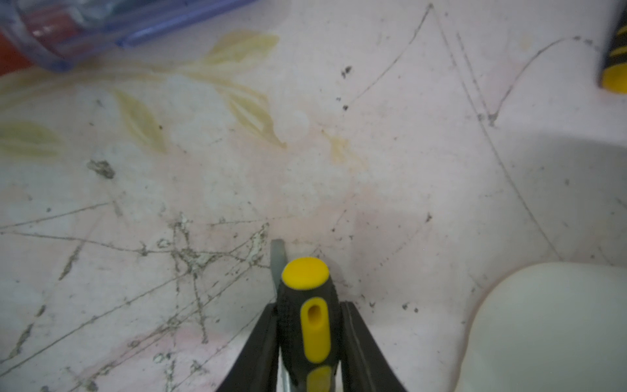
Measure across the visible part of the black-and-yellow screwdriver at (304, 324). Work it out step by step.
Actual size ≈ 2.3 cm
Endpoints: (278, 324), (341, 324)
Size in pixels = 341 − 278 = 63 px
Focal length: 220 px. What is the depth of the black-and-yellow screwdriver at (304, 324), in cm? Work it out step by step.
Depth = focal length × actual size / size in pixels = 220 × 2.3 / 63 = 8.0 cm
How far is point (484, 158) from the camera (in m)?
0.105
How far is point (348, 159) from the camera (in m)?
0.098
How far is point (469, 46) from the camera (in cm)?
9.7
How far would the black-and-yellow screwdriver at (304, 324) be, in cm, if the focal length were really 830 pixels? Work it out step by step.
Depth = focal length × actual size / size in pixels = 830 × 2.3 / 63 = 30.3 cm
